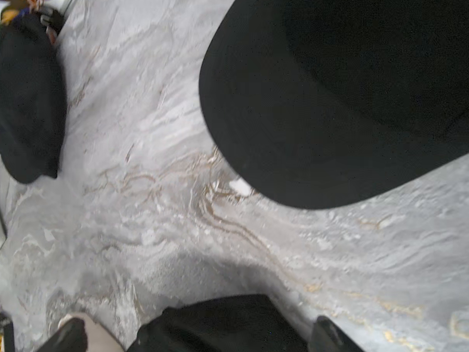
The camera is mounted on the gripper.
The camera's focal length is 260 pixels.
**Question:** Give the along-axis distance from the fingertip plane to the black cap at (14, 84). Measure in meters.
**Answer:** 0.278 meters

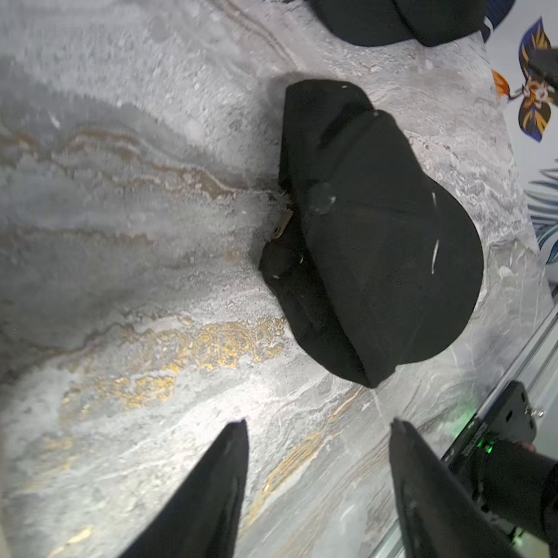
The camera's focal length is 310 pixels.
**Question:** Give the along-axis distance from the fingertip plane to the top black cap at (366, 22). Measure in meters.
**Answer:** 0.263 meters

